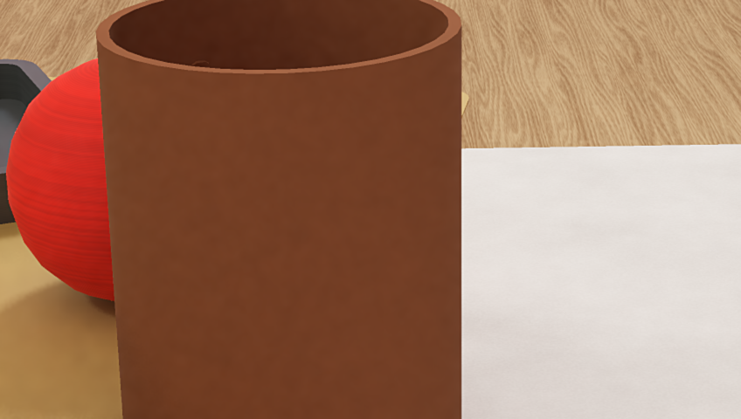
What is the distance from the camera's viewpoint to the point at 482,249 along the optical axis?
609 mm

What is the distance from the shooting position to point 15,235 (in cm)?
62.5

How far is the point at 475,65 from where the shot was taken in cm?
401.5

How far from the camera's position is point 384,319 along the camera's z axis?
1.390 feet

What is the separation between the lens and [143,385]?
0.439 m

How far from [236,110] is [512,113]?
329.0 centimetres

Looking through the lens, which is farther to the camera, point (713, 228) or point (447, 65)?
point (713, 228)

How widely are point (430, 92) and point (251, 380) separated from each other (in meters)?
0.077

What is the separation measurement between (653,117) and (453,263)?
127.62 inches

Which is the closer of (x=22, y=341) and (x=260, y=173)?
(x=260, y=173)

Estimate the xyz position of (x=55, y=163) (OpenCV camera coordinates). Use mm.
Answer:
(-90, -13, 530)

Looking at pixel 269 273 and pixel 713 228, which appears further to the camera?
pixel 713 228

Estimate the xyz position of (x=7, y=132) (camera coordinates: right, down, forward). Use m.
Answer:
(-0.142, -0.030, 0.724)

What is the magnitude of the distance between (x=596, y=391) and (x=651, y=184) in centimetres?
17.5

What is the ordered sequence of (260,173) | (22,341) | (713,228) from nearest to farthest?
(260,173)
(22,341)
(713,228)

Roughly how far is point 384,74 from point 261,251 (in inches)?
1.88

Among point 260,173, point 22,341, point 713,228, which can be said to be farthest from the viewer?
point 713,228

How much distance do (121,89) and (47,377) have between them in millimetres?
130

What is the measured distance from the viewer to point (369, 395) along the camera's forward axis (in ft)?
1.403

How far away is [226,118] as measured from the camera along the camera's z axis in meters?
0.401

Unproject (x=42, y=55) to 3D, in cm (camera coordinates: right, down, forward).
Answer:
(-73.4, -34.5, 415.3)

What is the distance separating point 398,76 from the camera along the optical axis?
407mm

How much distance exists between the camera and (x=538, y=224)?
62.9 cm
